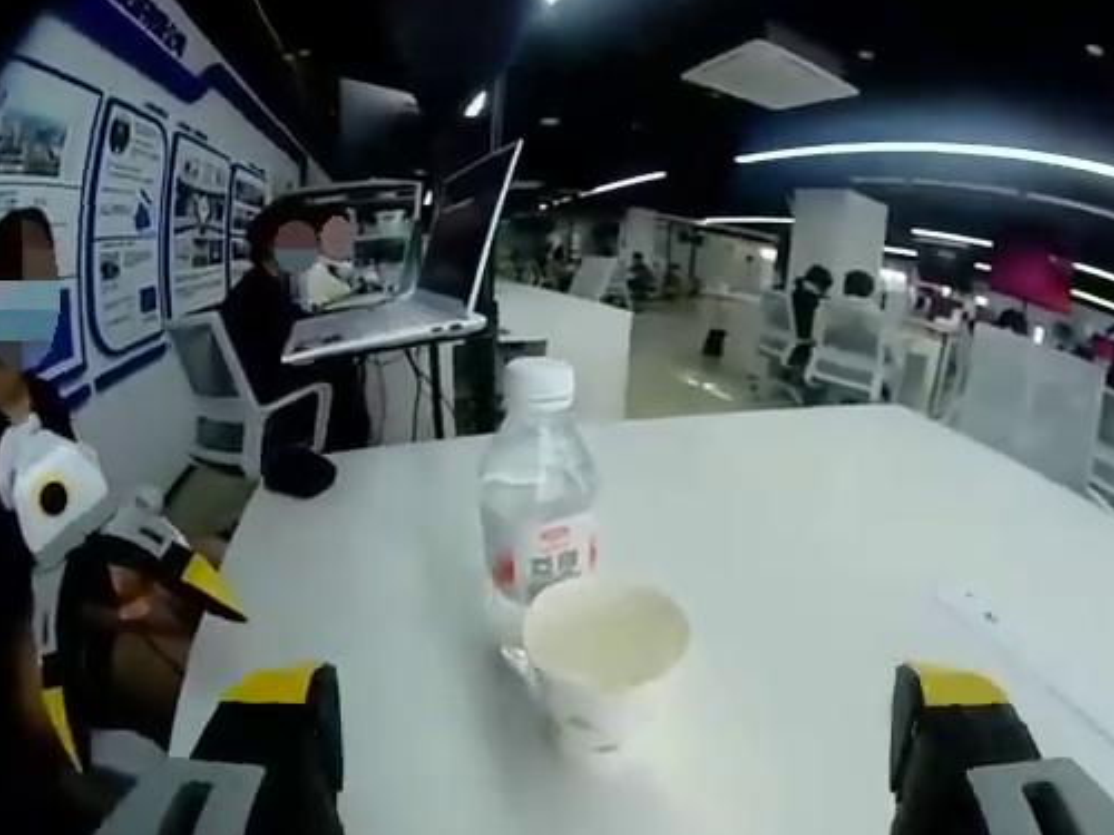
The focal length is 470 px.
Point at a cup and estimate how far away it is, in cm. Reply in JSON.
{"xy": [604, 642], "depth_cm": 18.8}
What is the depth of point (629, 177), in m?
4.751
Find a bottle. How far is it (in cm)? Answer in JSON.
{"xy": [535, 475], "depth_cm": 21.1}
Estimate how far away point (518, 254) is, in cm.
502.2
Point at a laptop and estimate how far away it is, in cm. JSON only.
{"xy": [457, 299], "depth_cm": 58.7}
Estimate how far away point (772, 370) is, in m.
3.565
